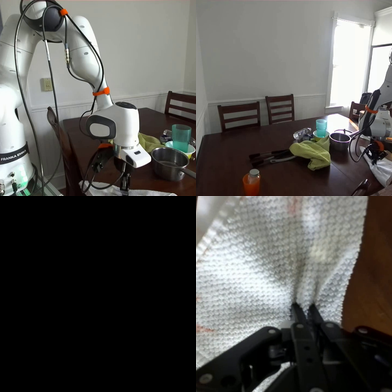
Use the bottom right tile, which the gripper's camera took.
what is distance of the point at 222,311 to the camera
A rough figure will do.
~16 centimetres

Give me the direct distance from the white towel at 245,277 to the point at 222,311. A rough figure will do.
~4 centimetres

Pick the nearer of the point at 273,364 and the white towel at 245,277.
The point at 273,364

Which has the larger depth value, the point at 213,292 or the point at 206,368?
The point at 213,292

ok so the point at 203,379 and the point at 303,213, which one is further away from the camera in this shot
The point at 303,213

please estimate depth for the point at 345,233
A rough figure will do.
~15 centimetres

